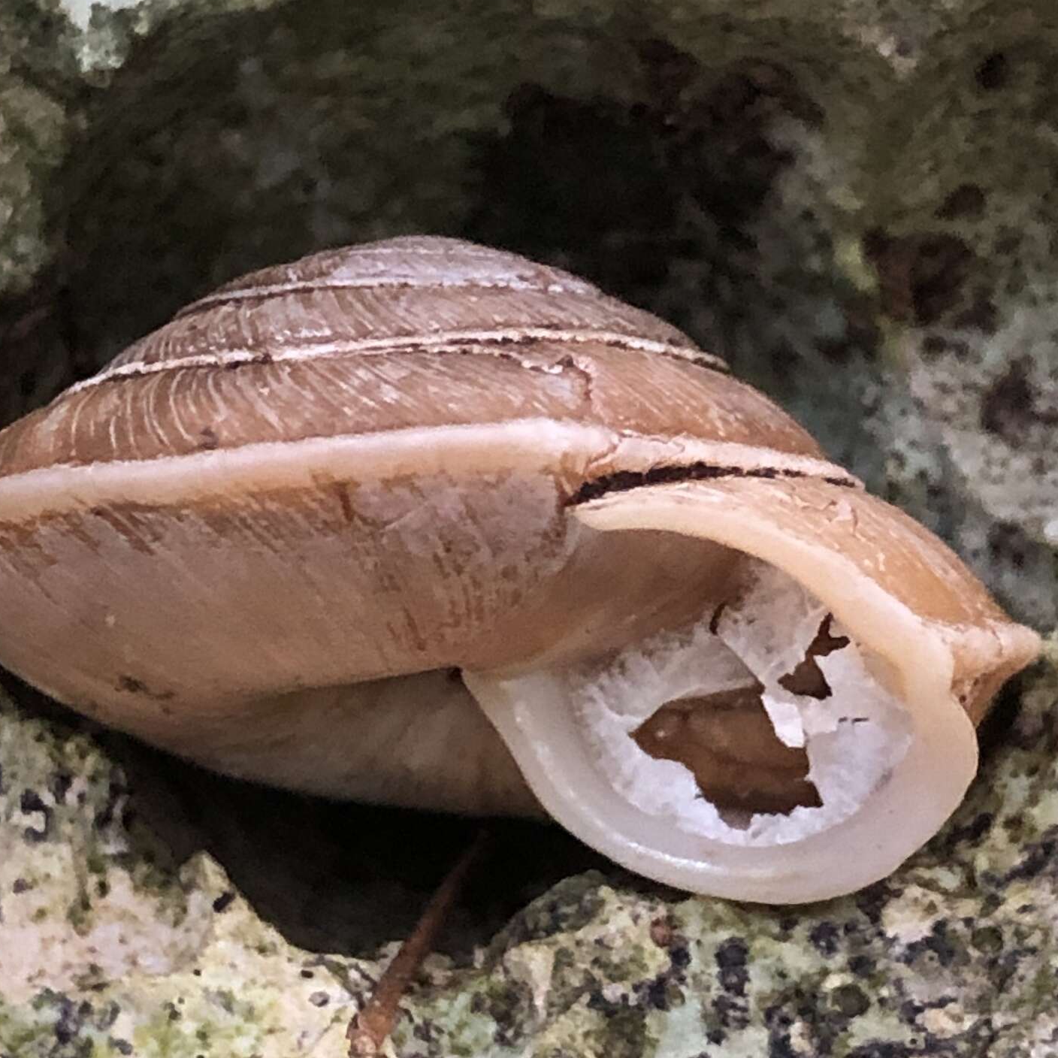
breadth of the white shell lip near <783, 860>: 1.1 centimeters
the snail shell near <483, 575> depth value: 4.8 centimeters
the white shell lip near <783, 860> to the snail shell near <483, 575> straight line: 1.0 centimeters
